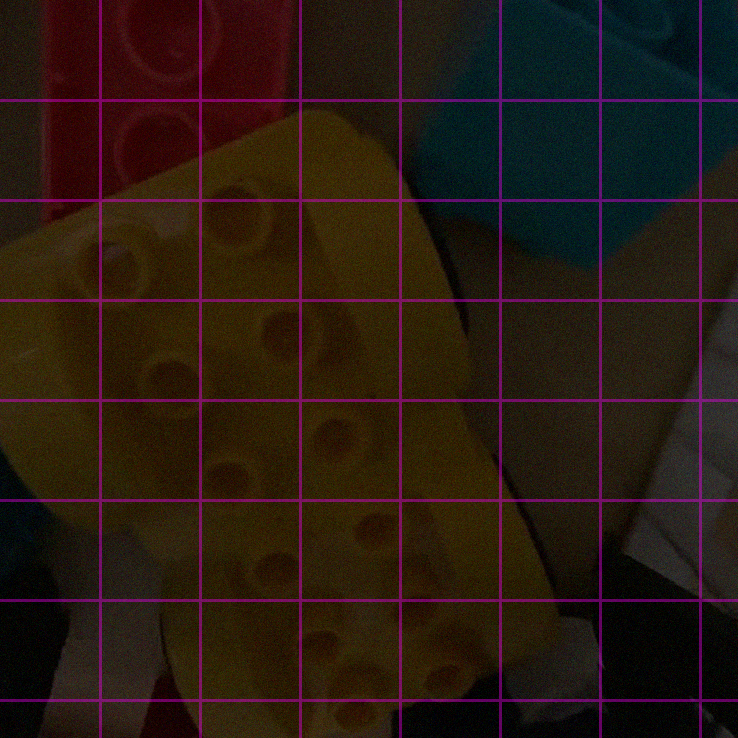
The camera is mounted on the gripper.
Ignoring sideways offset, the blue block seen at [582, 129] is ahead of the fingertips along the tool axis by 1.4 cm.
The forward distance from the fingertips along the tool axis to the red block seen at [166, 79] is 1.9 cm.
